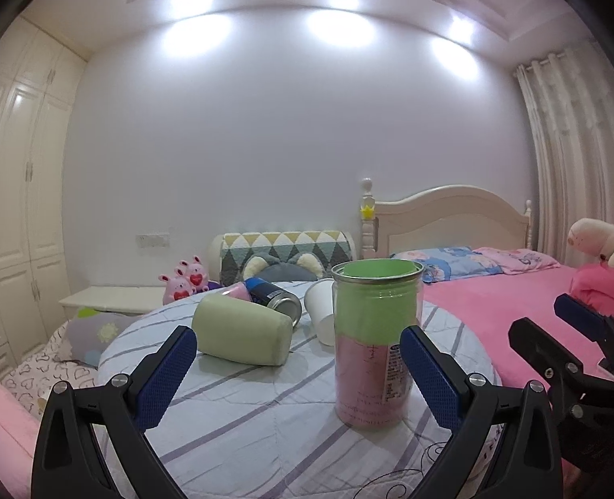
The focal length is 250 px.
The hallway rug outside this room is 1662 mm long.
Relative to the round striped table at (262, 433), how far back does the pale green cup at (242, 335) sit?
The pale green cup at (242, 335) is farther by 3.6 in.
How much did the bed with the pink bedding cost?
I can't tell the bed's price from a photo.
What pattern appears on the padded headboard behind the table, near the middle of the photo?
It has a pattern of triangles in several colours.
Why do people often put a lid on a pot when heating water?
A lid traps heat, so the water boils sooner.
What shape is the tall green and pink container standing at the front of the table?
It is shaped like a cylinder.
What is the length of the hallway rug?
1662 mm
